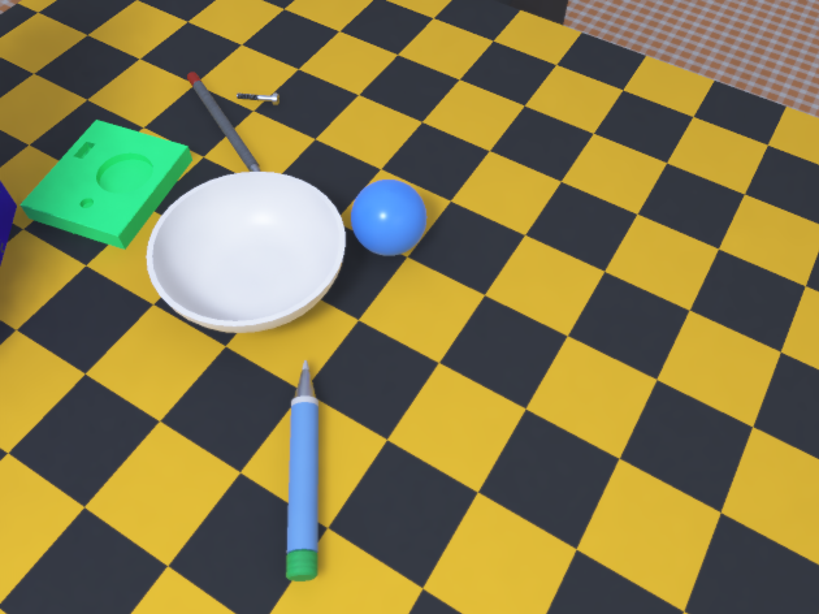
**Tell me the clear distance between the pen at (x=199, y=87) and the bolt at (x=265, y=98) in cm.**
1.4

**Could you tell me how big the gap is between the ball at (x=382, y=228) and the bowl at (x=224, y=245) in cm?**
0.7

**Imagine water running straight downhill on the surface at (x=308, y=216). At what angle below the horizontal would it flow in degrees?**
54

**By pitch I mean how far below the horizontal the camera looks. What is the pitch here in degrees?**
56

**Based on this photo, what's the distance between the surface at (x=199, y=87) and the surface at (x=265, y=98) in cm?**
4.6

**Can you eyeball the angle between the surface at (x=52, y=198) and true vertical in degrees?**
90

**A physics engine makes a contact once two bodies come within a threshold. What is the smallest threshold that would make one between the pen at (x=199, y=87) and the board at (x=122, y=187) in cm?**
2.6

